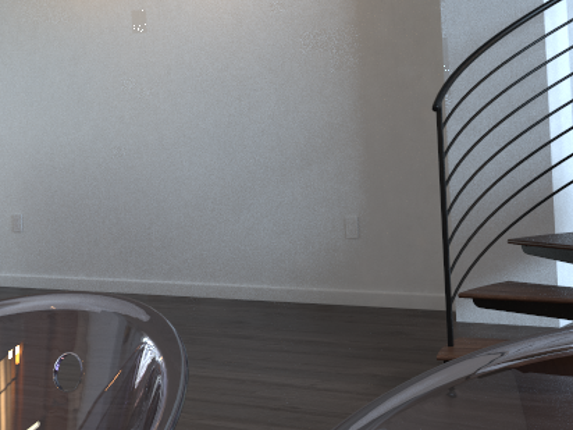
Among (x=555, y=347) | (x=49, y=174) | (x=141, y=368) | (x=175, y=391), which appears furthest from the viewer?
(x=49, y=174)

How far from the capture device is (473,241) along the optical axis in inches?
259

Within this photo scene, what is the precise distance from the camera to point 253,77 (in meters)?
7.71

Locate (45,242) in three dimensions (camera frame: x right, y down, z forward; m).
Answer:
(-1.72, 0.19, 8.94)

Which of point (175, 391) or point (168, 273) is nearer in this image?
point (175, 391)

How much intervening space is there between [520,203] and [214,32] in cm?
248

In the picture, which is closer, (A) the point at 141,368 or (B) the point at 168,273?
(A) the point at 141,368

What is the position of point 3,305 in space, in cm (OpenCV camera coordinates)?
(-30, 9, 133)

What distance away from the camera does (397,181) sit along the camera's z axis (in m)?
7.18

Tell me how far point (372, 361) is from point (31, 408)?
15.1 ft

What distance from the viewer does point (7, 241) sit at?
9.17 m

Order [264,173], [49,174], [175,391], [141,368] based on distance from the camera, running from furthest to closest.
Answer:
[49,174], [264,173], [141,368], [175,391]

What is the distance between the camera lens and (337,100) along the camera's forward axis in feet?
24.2

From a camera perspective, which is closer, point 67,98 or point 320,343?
point 320,343

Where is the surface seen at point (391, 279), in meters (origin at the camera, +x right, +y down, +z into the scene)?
(0.62, 0.37, 7.27)

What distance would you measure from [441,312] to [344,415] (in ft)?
7.46

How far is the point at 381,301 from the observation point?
731 centimetres

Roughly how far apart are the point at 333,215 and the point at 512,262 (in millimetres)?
1367

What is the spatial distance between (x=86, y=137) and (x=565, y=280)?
3.68 meters

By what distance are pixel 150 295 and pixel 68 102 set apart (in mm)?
1500

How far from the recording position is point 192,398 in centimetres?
529

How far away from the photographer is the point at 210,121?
7.95 meters

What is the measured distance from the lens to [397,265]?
7238 millimetres
